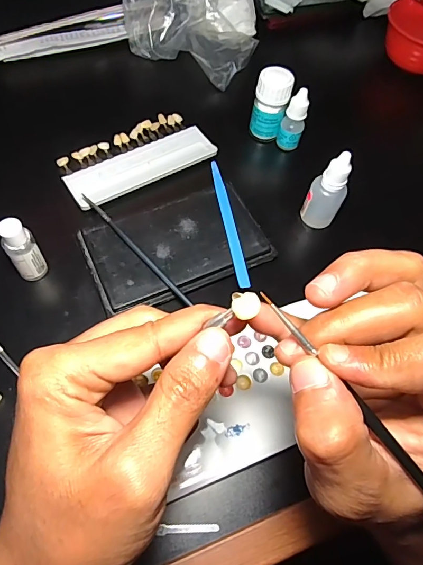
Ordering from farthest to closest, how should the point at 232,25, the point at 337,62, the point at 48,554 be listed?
the point at 337,62 > the point at 232,25 > the point at 48,554

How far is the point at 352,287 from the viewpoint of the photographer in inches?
6.13

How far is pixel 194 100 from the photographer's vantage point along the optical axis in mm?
498

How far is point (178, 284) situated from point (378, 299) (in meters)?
0.188

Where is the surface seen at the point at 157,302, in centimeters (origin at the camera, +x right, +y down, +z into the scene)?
(-4.4, 1.6, 32.1)

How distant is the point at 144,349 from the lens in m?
0.159

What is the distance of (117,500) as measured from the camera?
129 millimetres

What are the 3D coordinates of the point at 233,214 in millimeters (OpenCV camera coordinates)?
(20, -61, 357)

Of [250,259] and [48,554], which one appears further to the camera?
[250,259]

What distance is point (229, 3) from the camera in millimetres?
474

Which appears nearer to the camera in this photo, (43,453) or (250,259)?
(43,453)

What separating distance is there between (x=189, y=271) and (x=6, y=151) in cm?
33.3

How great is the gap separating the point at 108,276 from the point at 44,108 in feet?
1.008

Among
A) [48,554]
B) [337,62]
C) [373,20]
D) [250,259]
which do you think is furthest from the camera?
[337,62]

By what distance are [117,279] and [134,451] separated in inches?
7.85

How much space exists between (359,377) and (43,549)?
125 mm

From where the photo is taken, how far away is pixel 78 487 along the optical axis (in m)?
0.134

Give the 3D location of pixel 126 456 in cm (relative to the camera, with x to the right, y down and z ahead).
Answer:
(-2.9, 5.8, 13.3)

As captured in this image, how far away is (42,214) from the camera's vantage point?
0.535 m

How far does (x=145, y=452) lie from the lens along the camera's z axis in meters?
0.135

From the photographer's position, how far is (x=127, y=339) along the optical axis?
160 mm

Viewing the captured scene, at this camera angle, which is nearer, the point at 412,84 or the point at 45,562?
the point at 45,562
